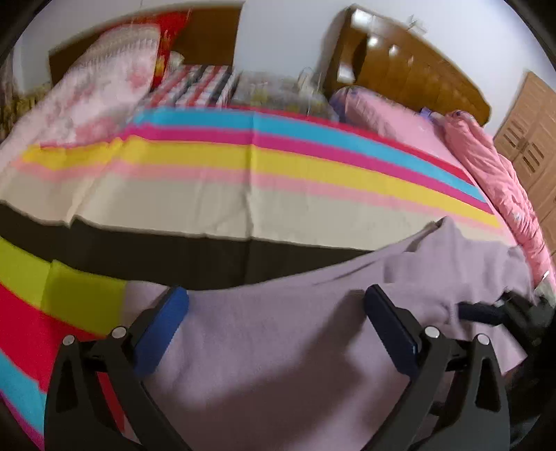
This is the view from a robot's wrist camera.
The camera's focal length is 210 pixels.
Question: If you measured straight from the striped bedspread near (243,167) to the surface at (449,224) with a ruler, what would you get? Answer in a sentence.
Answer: The distance of the striped bedspread near (243,167) from the surface at (449,224) is about 26.5 cm.

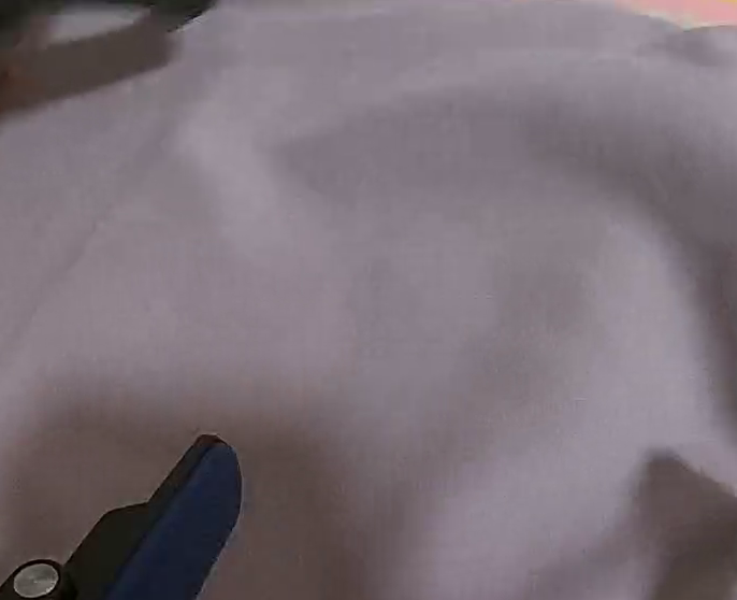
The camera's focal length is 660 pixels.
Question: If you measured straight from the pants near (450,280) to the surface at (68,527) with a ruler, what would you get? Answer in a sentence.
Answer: The distance of the pants near (450,280) from the surface at (68,527) is about 12.4 cm.

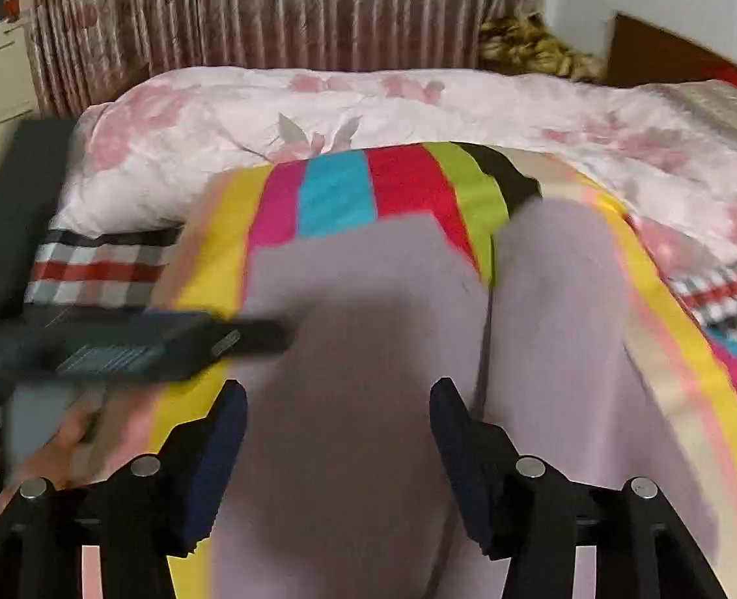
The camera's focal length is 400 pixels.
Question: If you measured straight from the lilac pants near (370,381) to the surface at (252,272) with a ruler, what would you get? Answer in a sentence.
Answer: The distance of the lilac pants near (370,381) from the surface at (252,272) is about 12.6 cm.

